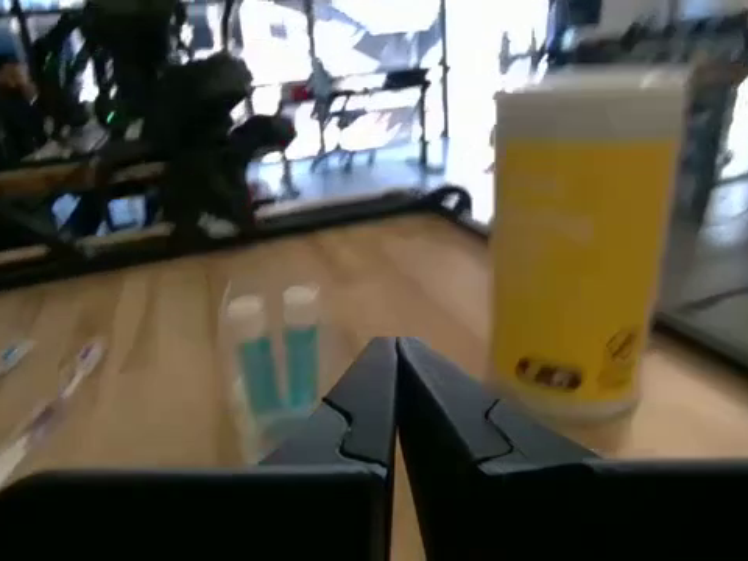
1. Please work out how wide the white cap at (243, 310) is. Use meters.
about 0.024 m
